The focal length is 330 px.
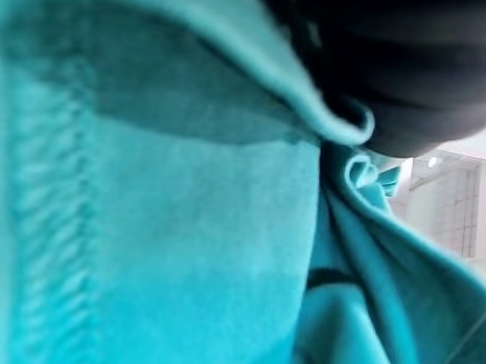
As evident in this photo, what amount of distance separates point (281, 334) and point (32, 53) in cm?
7.4

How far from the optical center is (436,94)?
71 mm

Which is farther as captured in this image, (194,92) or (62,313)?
(194,92)

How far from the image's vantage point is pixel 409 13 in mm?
58

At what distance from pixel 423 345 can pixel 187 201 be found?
64 mm

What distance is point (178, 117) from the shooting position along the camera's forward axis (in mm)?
74

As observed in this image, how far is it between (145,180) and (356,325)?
0.054 m

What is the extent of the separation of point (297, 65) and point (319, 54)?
0.016 metres

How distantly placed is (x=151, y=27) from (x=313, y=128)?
0.137ft

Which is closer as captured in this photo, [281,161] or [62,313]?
[62,313]

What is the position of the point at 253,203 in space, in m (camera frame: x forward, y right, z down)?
(0.073, 0.002, 0.005)

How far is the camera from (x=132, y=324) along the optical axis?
0.194 feet

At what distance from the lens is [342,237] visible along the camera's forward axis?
84 millimetres

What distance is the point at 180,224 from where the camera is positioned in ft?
0.216

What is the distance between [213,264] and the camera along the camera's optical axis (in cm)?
6.8

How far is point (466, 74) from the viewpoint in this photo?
0.065m

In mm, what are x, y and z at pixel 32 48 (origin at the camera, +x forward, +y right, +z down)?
(62, -39, -25)

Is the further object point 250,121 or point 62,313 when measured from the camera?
point 250,121

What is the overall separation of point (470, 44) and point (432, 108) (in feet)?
0.062

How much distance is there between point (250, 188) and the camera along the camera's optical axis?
0.074m

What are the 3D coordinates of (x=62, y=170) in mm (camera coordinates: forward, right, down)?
(65, -34, -2)
